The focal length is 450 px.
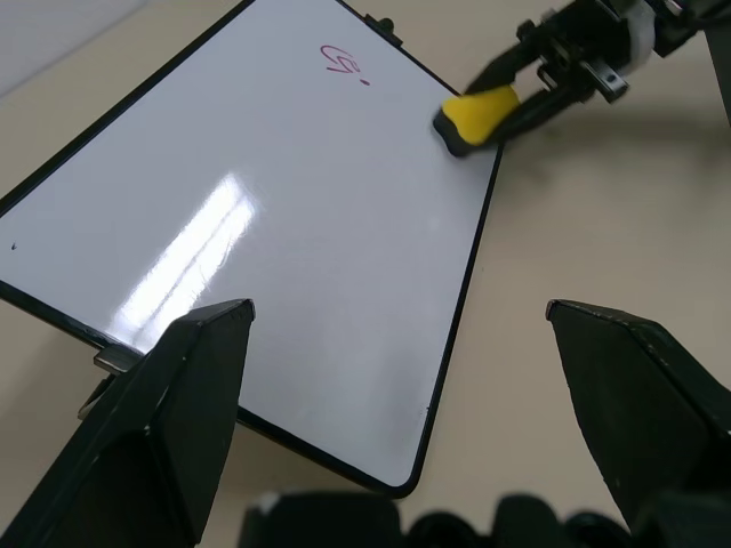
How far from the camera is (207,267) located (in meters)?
0.18

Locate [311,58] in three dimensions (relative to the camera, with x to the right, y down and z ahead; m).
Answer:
(-0.032, -0.131, 0.266)

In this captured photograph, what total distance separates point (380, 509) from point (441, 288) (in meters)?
0.20

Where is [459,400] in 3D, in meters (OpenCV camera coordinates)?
(0.046, 0.059, 0.218)

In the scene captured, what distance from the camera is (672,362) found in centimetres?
6.7

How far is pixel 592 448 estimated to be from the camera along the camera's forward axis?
0.08m

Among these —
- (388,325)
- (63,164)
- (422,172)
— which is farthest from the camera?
(422,172)

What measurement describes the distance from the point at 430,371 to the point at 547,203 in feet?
0.51

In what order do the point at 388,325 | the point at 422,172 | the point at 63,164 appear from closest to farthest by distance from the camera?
1. the point at 63,164
2. the point at 388,325
3. the point at 422,172

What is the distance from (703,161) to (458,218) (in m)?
0.19

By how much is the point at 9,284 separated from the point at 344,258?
0.425 ft

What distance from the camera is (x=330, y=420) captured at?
0.18m

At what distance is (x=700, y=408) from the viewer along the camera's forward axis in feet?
0.20

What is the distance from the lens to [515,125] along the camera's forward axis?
0.946 feet

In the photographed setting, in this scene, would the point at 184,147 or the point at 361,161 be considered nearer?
the point at 184,147

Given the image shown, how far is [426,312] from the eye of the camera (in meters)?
0.23

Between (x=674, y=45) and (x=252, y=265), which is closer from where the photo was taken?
(x=252, y=265)

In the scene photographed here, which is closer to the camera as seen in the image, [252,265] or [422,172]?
[252,265]

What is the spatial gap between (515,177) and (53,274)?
0.917ft

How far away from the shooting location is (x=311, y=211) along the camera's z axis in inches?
8.64

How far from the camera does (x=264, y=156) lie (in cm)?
21.9

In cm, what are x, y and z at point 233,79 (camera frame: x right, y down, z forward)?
(-6.8, -10.3, 22.9)

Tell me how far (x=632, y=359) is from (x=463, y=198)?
219mm
